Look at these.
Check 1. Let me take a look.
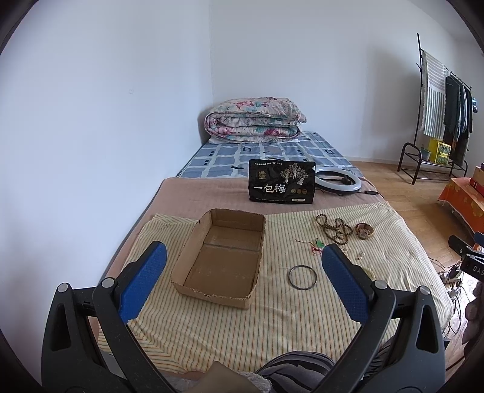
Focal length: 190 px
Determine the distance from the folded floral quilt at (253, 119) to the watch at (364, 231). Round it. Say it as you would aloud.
one hundred six centimetres

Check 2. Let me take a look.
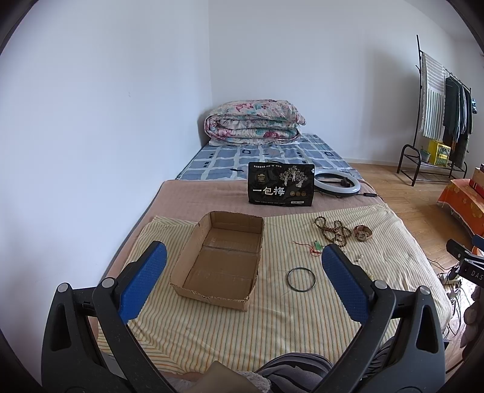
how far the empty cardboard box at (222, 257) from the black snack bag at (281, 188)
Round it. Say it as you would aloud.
thirty-two centimetres

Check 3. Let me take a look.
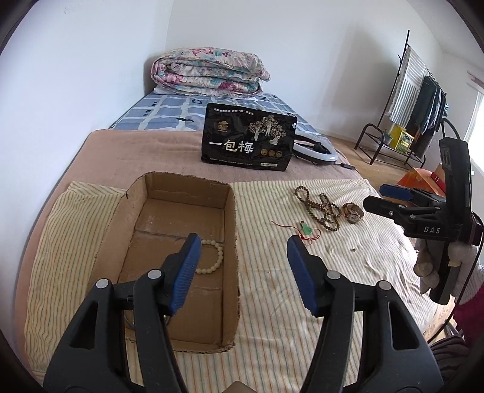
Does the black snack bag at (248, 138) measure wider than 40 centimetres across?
no

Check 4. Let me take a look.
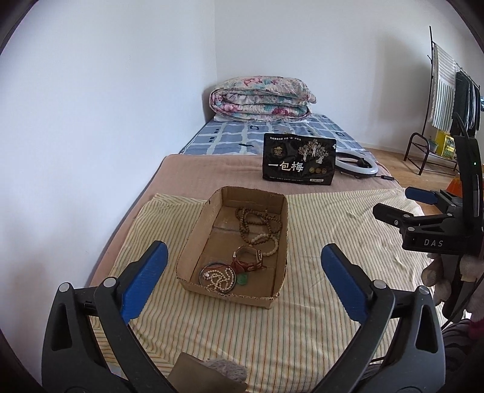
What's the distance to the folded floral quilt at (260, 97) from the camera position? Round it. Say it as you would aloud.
one hundred fifteen centimetres

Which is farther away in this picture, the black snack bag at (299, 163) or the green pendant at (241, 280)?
the black snack bag

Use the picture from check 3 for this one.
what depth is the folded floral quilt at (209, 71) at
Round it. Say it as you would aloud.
ninety-five centimetres

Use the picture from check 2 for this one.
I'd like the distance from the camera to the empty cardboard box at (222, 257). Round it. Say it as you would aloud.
forty-five centimetres

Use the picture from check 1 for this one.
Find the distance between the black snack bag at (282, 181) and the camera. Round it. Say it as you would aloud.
sixty-three centimetres

